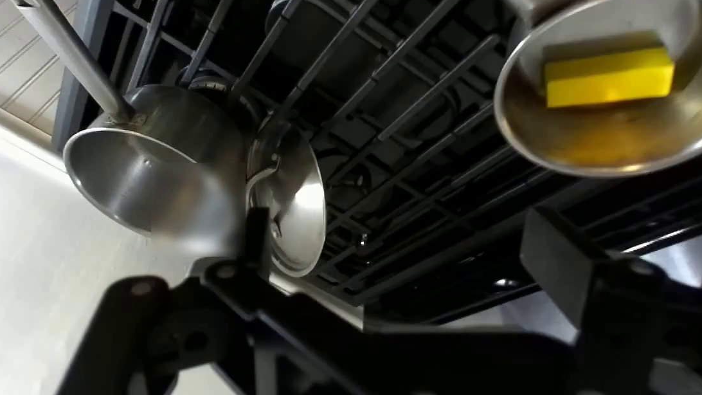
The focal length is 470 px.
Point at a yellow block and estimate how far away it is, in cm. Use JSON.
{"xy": [609, 80], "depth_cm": 35.3}
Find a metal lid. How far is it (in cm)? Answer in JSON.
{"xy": [304, 201], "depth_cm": 50.4}
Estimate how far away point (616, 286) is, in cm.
10.3
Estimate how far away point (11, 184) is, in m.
0.70
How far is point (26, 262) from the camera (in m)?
0.66
